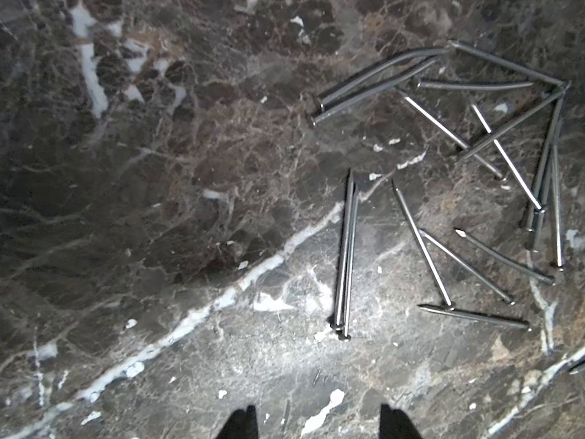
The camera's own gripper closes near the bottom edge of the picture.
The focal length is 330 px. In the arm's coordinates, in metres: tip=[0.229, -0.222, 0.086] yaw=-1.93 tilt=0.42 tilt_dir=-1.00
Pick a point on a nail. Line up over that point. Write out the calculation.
Nail: at (509, 300)
Spot straight below the gripper: (282, 325)
Gap right in the picture: about 0.132 m
Gap up in the picture: about 0.004 m
Picture right, in the arm's axes = (cos(yaw), sin(yaw)) = (cos(-1.93), sin(-1.93)) = (-0.352, -0.936)
Picture up, in the arm's axes = (-sin(yaw), cos(yaw)) = (0.936, -0.352)
Move = gap right * picture right + gap up * picture up = 0.132 * (-0.352, -0.936) + 0.004 * (0.936, -0.352) = (-0.043, -0.125) m
New position = tip + move = (0.229, -0.222) + (-0.043, -0.125) = (0.186, -0.347) m
Length of the move = sqrt((-0.043)^2 + (-0.125)^2) = 0.132 m
Lined up to begin with (within 0.02 m)? 0.132 >= 0.02, so no
